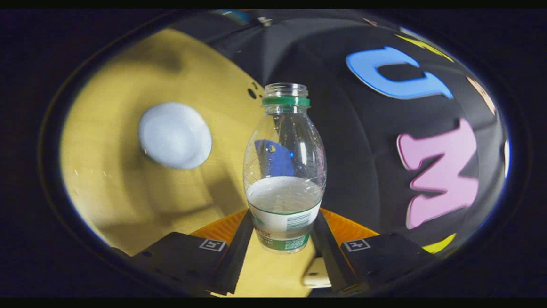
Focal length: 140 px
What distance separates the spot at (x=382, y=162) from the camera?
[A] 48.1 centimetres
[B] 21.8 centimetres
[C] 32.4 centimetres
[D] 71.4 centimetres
C
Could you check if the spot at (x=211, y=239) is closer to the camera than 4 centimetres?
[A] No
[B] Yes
A
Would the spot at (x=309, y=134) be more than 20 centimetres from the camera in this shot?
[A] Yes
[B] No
B
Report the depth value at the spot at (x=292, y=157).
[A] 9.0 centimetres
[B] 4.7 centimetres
A
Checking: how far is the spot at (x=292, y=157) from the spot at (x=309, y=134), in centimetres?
2.1 centimetres
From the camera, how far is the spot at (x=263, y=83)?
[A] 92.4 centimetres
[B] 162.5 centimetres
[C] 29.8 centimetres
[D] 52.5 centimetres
D
